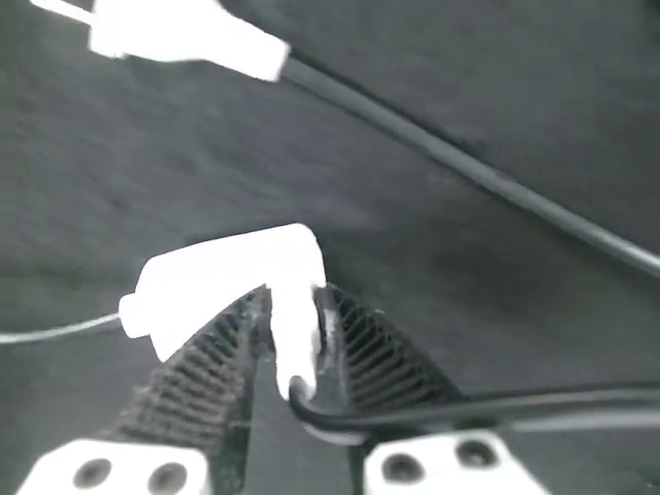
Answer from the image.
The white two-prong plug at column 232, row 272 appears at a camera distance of 0.133 metres.
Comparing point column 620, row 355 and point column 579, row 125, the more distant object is point column 620, row 355.
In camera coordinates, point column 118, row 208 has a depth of 0.130 metres.
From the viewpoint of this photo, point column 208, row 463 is 0.076 metres away.
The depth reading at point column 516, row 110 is 0.110 metres.
